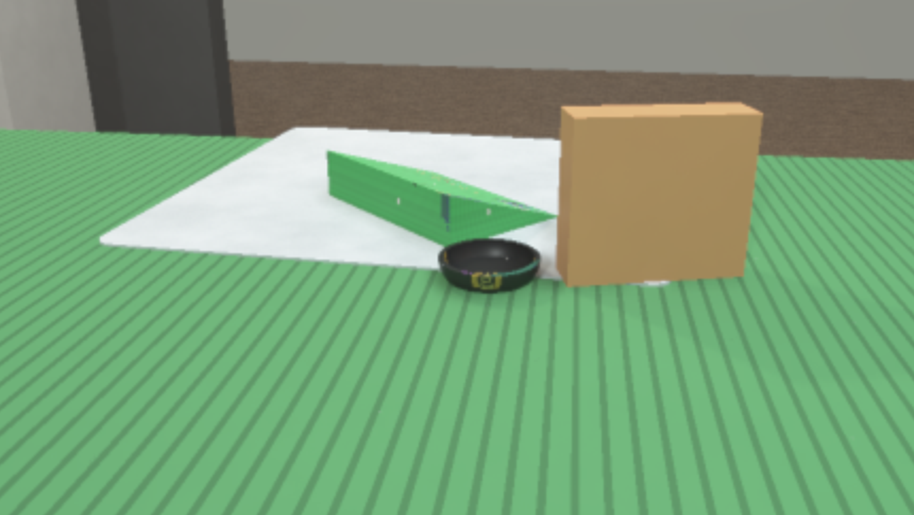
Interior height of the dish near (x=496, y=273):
9 mm
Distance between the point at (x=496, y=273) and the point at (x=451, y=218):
51 mm
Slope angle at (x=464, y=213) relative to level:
90°
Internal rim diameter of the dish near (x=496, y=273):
49 mm
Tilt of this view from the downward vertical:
68°
